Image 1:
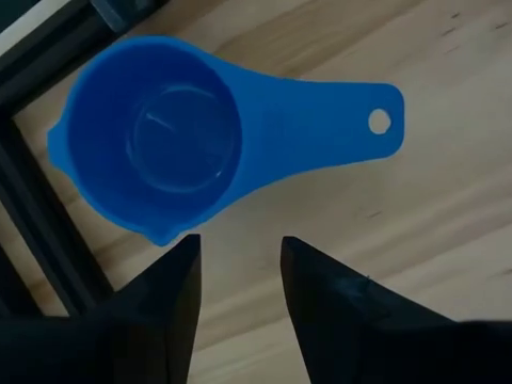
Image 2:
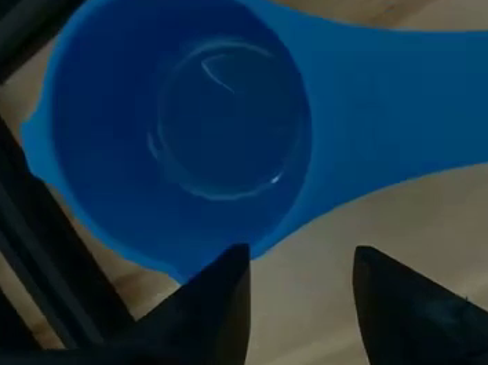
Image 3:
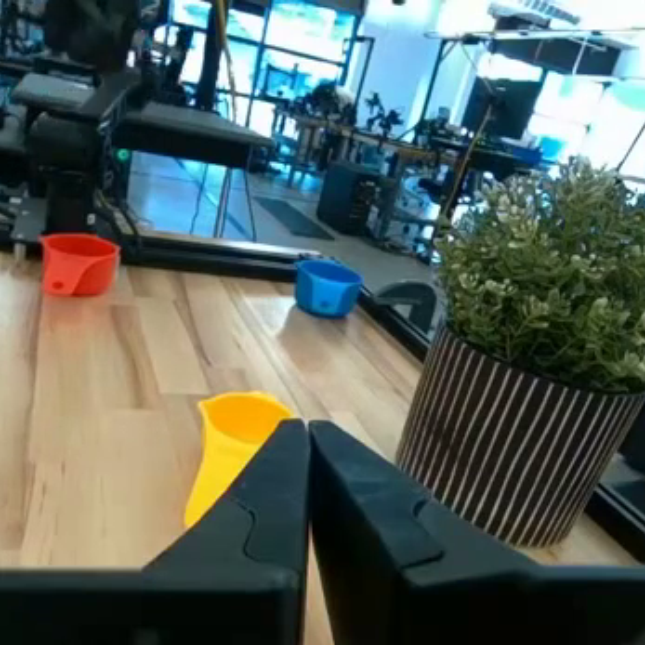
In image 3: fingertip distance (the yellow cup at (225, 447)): 261mm
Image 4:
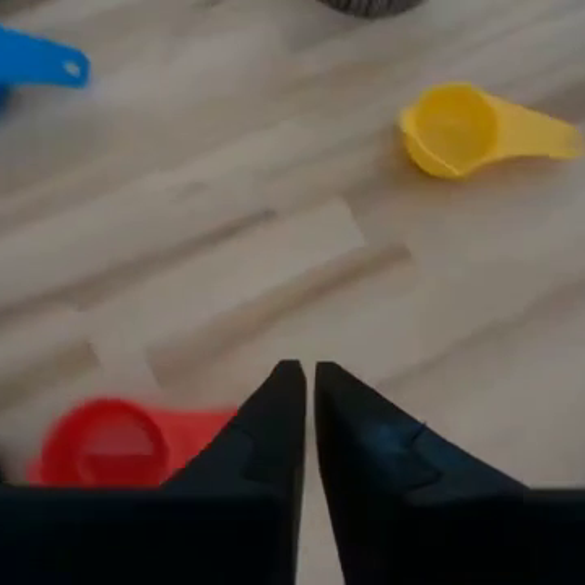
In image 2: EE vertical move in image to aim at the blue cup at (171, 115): up
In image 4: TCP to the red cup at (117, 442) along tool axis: 184mm
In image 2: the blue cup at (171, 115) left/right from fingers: 46mm to the left
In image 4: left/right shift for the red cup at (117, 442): 105mm to the left
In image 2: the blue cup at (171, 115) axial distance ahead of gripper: 63mm
